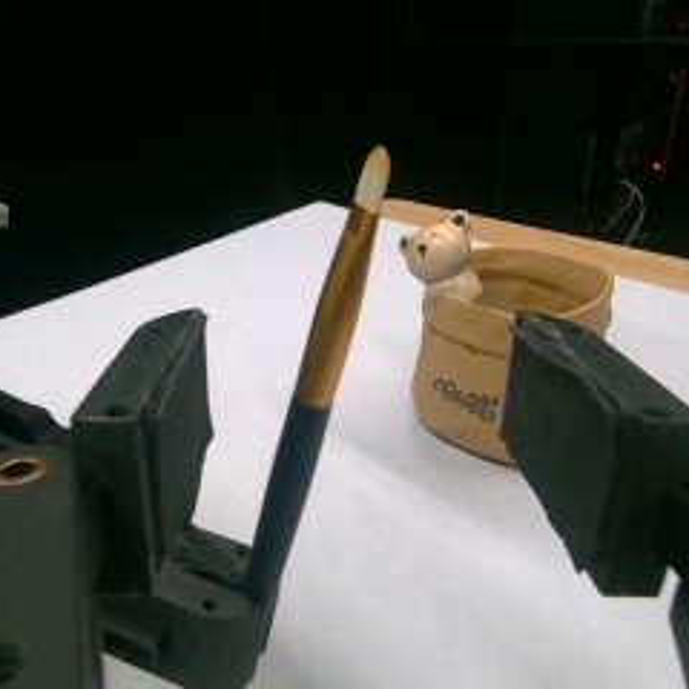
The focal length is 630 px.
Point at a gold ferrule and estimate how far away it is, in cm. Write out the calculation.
Pixel: (337, 314)
Endpoints: (310, 406), (366, 210)
Span in pixels = sqrt((366 - 310)**2 + (406 - 210)**2) = 204 px
True span ~ 3.5 cm
Distance = focal length * true span / span in pixels = 630 * 3.5 / 204 = 10.8 cm
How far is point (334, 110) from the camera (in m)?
1.39
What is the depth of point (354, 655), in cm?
20.8
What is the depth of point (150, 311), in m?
0.46
